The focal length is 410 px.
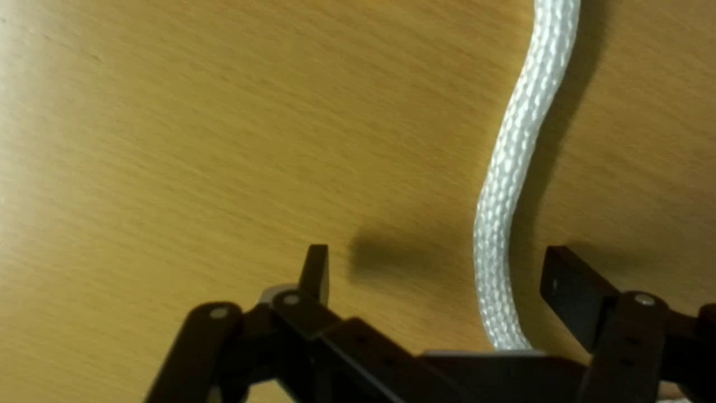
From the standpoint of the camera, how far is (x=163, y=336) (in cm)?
18.5

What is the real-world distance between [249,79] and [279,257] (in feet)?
0.233

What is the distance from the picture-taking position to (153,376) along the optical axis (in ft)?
0.629

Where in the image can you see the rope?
(497, 224)

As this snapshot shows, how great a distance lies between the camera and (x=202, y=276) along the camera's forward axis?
17.5 centimetres

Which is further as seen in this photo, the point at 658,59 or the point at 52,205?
the point at 52,205

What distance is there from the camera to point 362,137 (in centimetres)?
15.4

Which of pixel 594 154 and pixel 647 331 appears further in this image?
pixel 594 154

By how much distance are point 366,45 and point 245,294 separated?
0.112 metres

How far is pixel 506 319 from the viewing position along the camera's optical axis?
0.158 m

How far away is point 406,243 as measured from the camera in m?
0.165

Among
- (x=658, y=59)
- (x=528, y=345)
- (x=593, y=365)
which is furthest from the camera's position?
(x=528, y=345)

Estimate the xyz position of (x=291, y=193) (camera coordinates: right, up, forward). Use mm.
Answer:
(-27, 4, 161)

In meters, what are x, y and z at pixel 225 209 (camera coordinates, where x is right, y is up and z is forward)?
(-0.054, -0.002, 0.165)

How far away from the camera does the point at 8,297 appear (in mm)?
183

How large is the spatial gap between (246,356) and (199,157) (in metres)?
0.083

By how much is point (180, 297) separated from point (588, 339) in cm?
15.8

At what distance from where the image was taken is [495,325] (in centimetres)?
16.0
